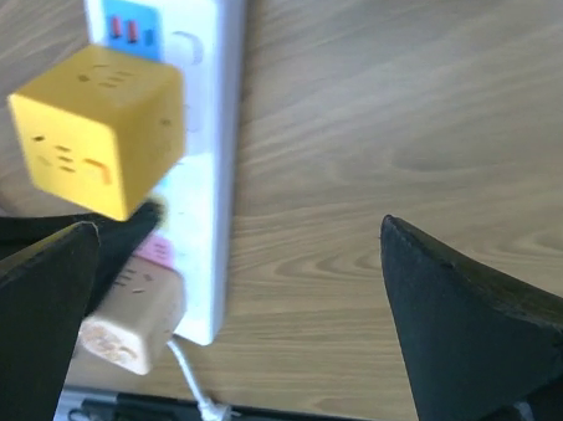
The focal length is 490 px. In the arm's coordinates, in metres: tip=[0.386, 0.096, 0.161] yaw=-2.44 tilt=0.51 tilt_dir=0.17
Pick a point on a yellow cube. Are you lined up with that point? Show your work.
Yellow cube: at (98, 119)
Going straight down, the gripper lands at: (355, 67)
Offset right in the image ≈ -0.084 m
Offset up in the image ≈ 0.000 m
Image right, in the arm's axes = (cos(yaw), sin(yaw)) = (cos(-2.44), sin(-2.44)) = (-0.764, -0.645)
Image up, in the arm's axes = (-sin(yaw), cos(yaw)) = (0.645, -0.764)
Move = offset right * image right + offset up * image up = -0.084 * (-0.764, -0.645) + 0.000 * (0.645, -0.764) = (0.064, 0.054) m
Target = tip + move = (0.386, 0.096) + (0.064, 0.054) = (0.450, 0.150) m
Distance to move = sqrt(0.064^2 + 0.054^2) = 0.084 m
Lined up (within 0.02 m)? 0.084 >= 0.02, so no
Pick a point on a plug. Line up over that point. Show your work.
Plug: at (129, 330)
Going straight down, the gripper lands at: (355, 67)
Offset right in the image ≈ -0.105 m
Offset up in the image ≈ -0.165 m
Image right, in the arm's axes = (cos(yaw), sin(yaw)) = (cos(-2.44), sin(-2.44)) = (-0.764, -0.645)
Image up, in the arm's axes = (-sin(yaw), cos(yaw)) = (0.645, -0.764)
Move = offset right * image right + offset up * image up = -0.105 * (-0.764, -0.645) + (-0.165) * (0.645, -0.764) = (-0.026, 0.194) m
Target = tip + move = (0.386, 0.096) + (-0.026, 0.194) = (0.360, 0.290) m
Distance to move = sqrt((-0.026)^2 + 0.194^2) = 0.196 m
Lined up already (within 0.02 m)? 0.196 >= 0.02, so no
